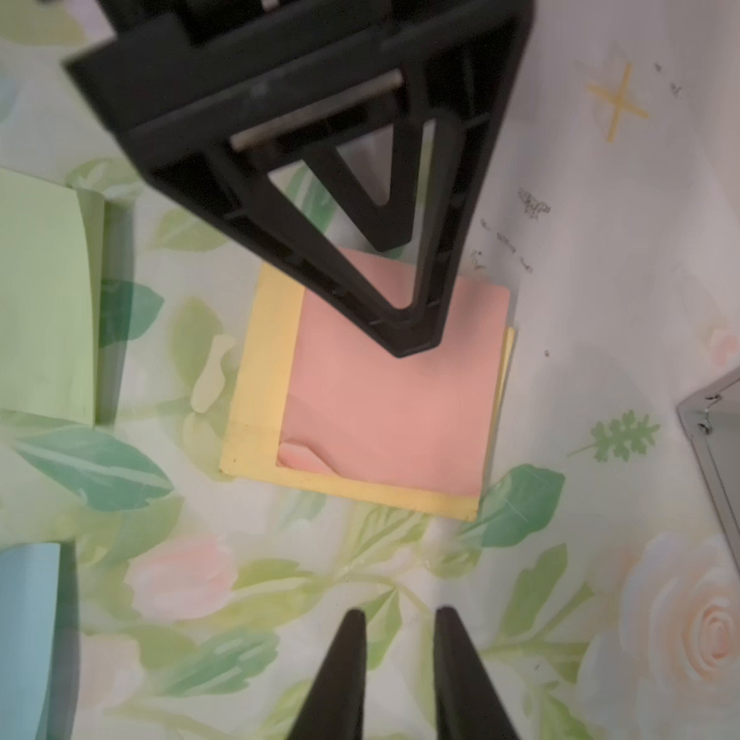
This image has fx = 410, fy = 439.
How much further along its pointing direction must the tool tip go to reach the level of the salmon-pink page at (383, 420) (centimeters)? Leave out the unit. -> 7.0
